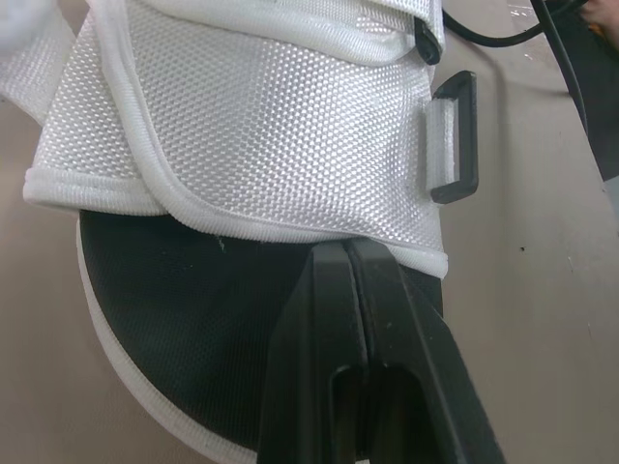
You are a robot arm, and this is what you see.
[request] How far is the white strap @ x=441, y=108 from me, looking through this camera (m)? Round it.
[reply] ~0.11 meters
